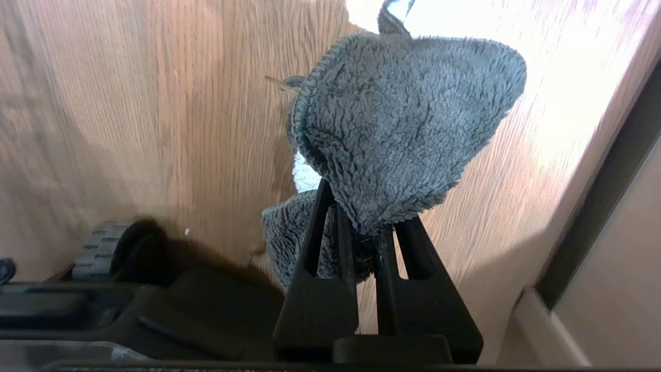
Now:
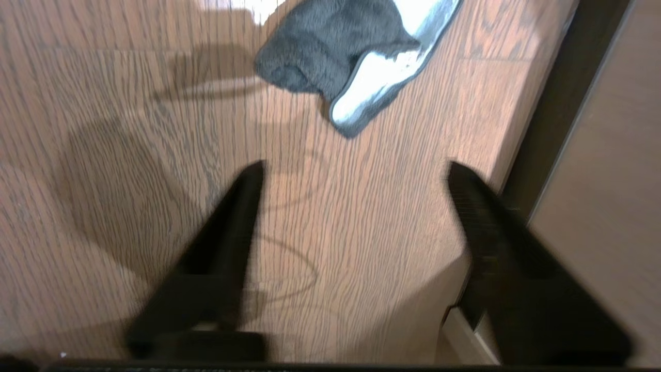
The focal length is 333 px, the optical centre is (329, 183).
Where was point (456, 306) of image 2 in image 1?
[534, 287]
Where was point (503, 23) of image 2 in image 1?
out of view
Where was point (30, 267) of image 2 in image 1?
[188, 144]
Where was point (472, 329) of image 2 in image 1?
[547, 310]
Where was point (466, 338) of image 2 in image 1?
[539, 320]
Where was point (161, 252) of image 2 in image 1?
[278, 155]
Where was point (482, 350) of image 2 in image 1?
[556, 332]
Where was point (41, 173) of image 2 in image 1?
[216, 66]
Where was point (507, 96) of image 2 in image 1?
[619, 57]
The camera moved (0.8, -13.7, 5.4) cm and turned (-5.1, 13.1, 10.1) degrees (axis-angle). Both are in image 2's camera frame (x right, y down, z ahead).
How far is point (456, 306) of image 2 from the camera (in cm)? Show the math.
In image 1: (534, 287)
Lens distortion: small
Without the rotation = (534, 287) rotated by (5.1, -13.1, -10.1) degrees = (449, 220)
Parallax in y = 220 - 306 = -86 px
Pixels from centre = 220 - 183 = 37 px
Depth = (focal length × move down - pixels from centre × move ahead) / parallax = (333 × (-13.7) - 37 × 5.4) / (-86) = (-4562.1 - 199.8) / (-86) = -4761.9 / (-86) = 55.4 cm
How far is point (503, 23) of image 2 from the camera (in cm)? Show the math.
In image 1: out of view, so can't triangulate
Depth by eye ≈ 34.4 cm
